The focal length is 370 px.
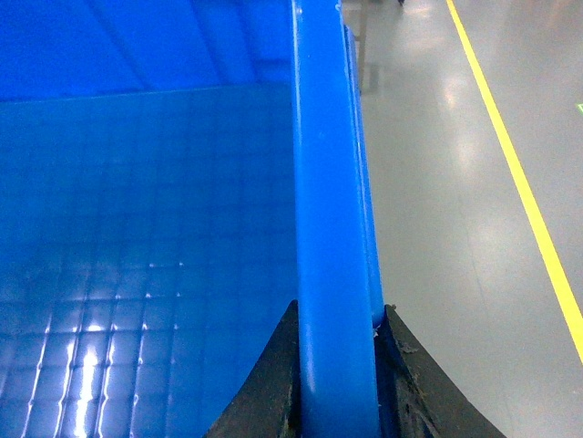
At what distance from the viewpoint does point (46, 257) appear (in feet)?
0.86

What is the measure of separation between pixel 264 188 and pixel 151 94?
0.429 feet

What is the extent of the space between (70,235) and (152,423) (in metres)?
0.15

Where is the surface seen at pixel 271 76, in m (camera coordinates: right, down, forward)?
(-0.021, -0.117, 0.283)

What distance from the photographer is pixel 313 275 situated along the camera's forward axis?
7.6 cm

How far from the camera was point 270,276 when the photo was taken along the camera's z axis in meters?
0.24

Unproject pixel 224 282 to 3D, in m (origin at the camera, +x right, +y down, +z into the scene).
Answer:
(-0.049, 0.037, 0.243)

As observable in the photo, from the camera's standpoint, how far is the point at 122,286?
0.822 feet

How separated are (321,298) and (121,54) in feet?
0.88

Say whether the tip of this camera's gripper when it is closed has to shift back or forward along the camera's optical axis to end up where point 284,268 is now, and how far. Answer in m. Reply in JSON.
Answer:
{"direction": "forward", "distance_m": 0.140}

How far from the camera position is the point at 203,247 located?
0.26 metres

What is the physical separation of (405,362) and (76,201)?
28.2 cm

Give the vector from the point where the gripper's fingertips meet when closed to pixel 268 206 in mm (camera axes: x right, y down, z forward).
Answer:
(-30, -37, 157)

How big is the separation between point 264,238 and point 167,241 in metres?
0.07

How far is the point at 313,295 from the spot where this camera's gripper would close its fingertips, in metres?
0.03

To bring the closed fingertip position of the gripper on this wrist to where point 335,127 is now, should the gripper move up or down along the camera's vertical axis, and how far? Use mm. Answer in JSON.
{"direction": "up", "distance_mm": 47}

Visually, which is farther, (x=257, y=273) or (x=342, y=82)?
(x=257, y=273)

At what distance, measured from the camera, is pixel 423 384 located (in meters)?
0.07

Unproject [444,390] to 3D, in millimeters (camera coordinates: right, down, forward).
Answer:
(28, 31, 69)

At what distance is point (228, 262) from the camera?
0.25m

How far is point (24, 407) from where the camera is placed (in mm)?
227

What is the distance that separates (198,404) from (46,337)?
117 mm

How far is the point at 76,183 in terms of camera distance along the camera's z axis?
11.07 inches

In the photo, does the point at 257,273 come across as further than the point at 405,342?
Yes
